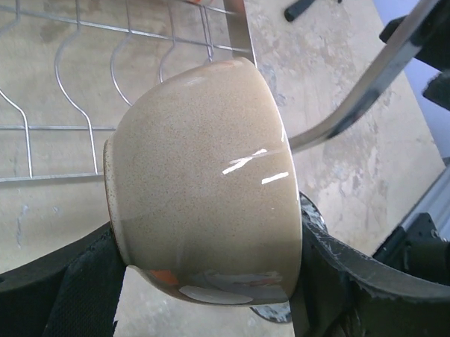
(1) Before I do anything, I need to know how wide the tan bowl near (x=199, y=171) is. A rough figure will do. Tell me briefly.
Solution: About 63 millimetres across.
